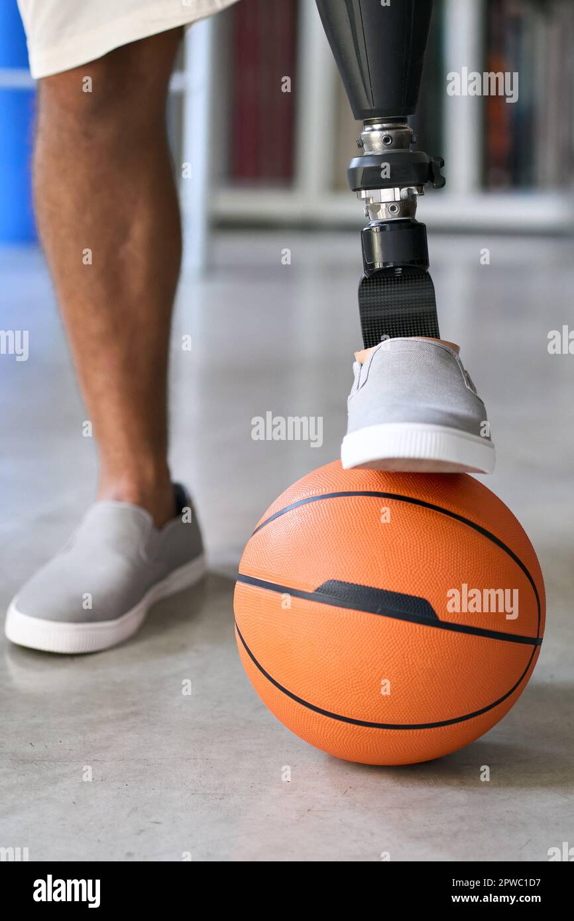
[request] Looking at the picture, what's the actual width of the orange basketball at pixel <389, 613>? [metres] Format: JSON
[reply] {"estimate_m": 0.24}
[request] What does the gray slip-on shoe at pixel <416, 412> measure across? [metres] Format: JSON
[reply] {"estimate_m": 0.10}
